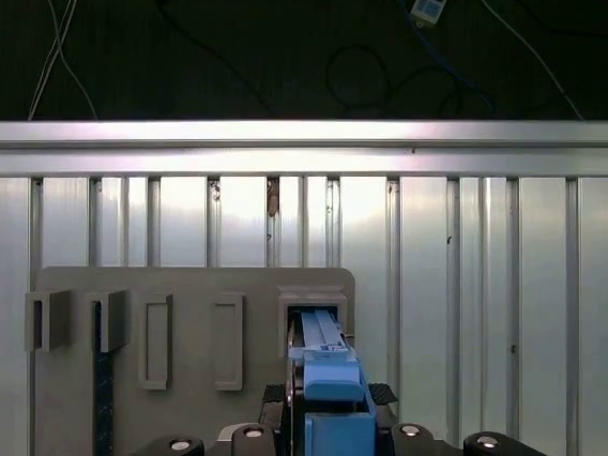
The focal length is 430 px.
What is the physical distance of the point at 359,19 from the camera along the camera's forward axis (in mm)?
1125

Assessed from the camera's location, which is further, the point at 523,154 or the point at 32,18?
the point at 32,18

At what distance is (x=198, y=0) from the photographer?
1132mm

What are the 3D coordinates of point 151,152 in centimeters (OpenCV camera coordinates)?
(-10.2, -5.0, 28.3)

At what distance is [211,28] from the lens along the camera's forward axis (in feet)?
3.707

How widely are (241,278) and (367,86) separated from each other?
0.968 meters

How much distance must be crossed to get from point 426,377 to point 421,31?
1069 millimetres

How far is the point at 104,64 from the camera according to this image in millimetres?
1130

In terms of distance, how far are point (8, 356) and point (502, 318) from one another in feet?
1.081

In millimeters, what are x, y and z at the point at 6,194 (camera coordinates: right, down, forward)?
(-199, -23, 280)

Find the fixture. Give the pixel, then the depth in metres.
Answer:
(194, 299), 0.269 metres

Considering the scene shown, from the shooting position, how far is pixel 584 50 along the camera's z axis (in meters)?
1.130

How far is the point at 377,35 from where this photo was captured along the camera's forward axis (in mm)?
1124

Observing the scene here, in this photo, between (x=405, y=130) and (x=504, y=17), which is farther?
(x=504, y=17)

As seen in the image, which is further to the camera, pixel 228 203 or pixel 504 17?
pixel 504 17

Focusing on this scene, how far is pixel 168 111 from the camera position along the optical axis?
3.706ft

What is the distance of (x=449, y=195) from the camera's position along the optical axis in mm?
287

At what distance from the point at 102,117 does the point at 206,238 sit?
101.9 centimetres

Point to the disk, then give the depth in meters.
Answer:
[329,352], 0.139 meters
